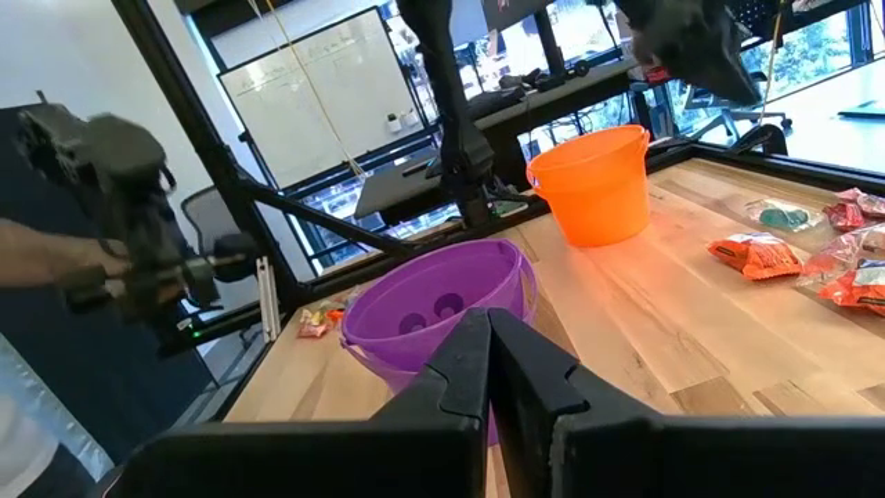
**If this photo were rotated a quarter turn clockwise, which part would the orange bucket at [585, 174] end up in, top or bottom?**
bottom

**Imagine wiping the image blank with a sideways stroke beginning at the right border. Does the orange bucket at [585, 174] vanish ahead of the centre point?**
yes

**If a marble started at the orange-wrapped candy at [754, 253] and rolled straight toward the left edge of the photo, would it cross the photo's centre line?**
yes

